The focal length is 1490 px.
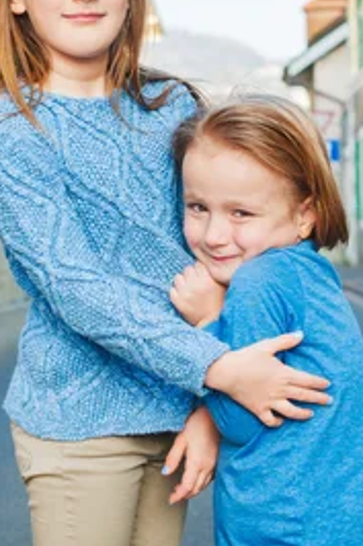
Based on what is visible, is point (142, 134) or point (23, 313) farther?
point (23, 313)

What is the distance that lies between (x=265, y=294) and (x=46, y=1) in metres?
0.64

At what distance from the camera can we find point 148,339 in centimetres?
239

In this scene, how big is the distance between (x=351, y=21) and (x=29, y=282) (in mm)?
31435

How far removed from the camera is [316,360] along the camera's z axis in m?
2.40

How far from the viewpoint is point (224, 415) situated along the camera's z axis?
2403 mm

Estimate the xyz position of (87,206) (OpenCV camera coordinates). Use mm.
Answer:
(-160, -112, 2536)

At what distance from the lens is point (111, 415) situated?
99.6 inches

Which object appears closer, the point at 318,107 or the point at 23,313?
the point at 23,313

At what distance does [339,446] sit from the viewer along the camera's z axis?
2401 mm

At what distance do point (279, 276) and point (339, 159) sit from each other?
34.3 metres

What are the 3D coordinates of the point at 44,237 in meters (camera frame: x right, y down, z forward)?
(-0.23, -0.06, 2.47)

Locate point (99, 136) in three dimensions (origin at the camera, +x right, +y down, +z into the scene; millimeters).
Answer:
(-139, -230, 2553)

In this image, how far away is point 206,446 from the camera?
250 centimetres

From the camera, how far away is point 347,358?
7.94 feet

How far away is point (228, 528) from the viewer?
2.43 meters

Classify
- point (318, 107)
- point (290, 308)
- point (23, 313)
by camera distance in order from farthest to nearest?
point (318, 107) → point (23, 313) → point (290, 308)

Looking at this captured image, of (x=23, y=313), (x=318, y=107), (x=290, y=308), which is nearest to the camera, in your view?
(x=290, y=308)

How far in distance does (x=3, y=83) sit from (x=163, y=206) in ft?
1.15

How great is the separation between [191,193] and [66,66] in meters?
0.33

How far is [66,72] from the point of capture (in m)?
2.61

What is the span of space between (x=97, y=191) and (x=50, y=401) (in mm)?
366

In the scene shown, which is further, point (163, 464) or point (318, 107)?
point (318, 107)
